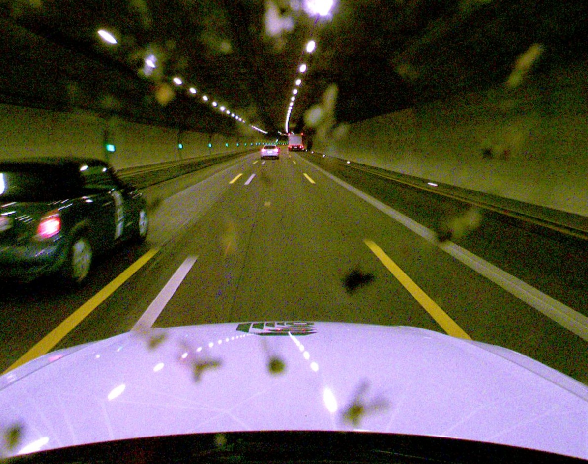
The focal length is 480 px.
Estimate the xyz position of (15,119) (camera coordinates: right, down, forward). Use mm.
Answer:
(-10314, -4039, 16691)

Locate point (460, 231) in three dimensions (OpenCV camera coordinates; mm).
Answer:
(2786, -44, 8317)

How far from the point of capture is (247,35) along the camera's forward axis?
15.5 metres

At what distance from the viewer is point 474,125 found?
47.8 feet

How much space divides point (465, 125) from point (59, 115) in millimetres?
16536

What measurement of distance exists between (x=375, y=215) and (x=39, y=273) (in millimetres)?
7059

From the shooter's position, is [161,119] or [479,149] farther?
[161,119]

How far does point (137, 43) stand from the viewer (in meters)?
15.6

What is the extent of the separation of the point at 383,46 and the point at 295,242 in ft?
39.9

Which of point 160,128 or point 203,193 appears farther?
point 160,128

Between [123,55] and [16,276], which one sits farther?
[123,55]

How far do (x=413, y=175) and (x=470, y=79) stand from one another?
6450 millimetres

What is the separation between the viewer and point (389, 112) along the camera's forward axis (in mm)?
24572

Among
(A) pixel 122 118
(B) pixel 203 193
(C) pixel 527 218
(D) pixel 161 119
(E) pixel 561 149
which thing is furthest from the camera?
(D) pixel 161 119

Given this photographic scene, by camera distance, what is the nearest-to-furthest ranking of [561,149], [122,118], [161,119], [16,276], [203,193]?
[16,276], [561,149], [203,193], [122,118], [161,119]

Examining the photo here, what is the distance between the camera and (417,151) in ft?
67.2

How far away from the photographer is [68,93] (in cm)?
1969

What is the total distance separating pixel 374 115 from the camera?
2805 cm

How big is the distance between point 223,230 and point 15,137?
12.9 metres

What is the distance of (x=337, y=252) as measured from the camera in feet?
22.3

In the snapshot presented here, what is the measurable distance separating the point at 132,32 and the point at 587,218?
509 inches

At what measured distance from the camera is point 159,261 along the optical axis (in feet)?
21.0

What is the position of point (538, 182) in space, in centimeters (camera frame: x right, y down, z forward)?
(547, -112, 1102)
